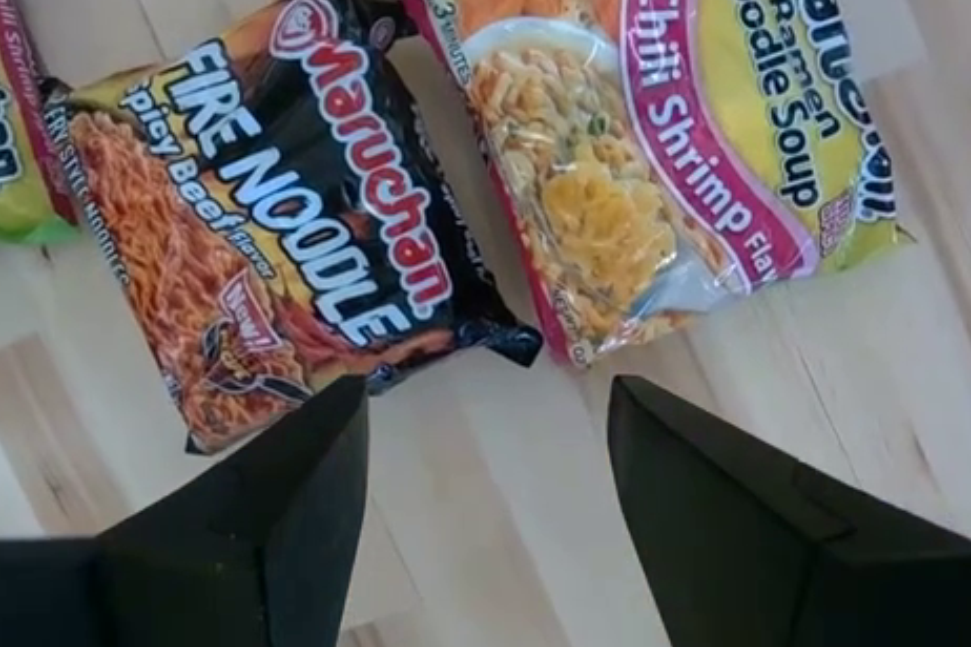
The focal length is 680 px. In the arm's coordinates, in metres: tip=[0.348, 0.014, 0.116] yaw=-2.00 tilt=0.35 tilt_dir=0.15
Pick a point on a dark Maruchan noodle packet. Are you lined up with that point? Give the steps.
Dark Maruchan noodle packet: at (255, 173)
Where the gripper would land: (532, 331)
Gap right in the image ≈ -0.073 m
Gap up in the image ≈ 0.046 m
Image right, in the arm's axes = (cos(yaw), sin(yaw)) = (cos(-2.00), sin(-2.00)) = (-0.416, -0.909)
Image up, in the arm's axes = (-sin(yaw), cos(yaw)) = (0.909, -0.416)
Move = gap right * image right + gap up * image up = -0.073 * (-0.416, -0.909) + 0.046 * (0.909, -0.416) = (0.072, 0.047) m
Goal = tip + move = (0.348, 0.014) + (0.072, 0.047) = (0.420, 0.061) m
Distance to move = sqrt(0.072^2 + 0.047^2) = 0.086 m
Lined up (within 0.02 m)? 0.086 >= 0.02, so no
